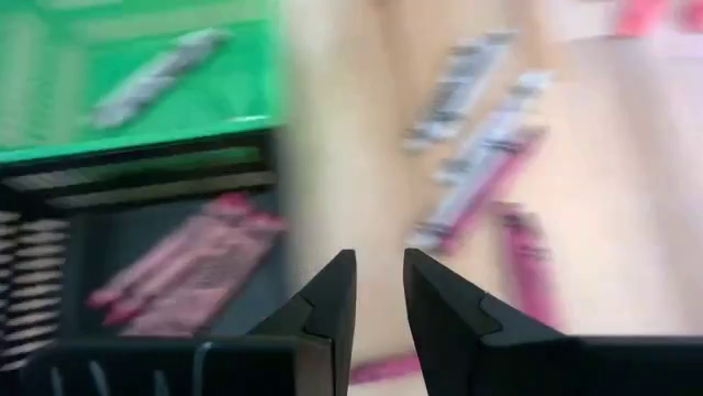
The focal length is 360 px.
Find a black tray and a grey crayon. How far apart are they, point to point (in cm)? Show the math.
Black tray: at (66, 276), depth ≈ 19.1 cm
Grey crayon: at (155, 75), depth ≈ 21.6 cm
Difference across the image ≈ 12.2 cm
Depth difference = 21.6 - 19.1 = 2.5 cm
Distance = √(difference across the image² + depth difference²) = √(12.2² + 2.5²) = 12.5 cm
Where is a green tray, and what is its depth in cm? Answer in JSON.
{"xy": [66, 66], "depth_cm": 21.3}
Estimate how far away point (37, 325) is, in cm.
17.5
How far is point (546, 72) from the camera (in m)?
0.211
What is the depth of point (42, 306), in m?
0.178
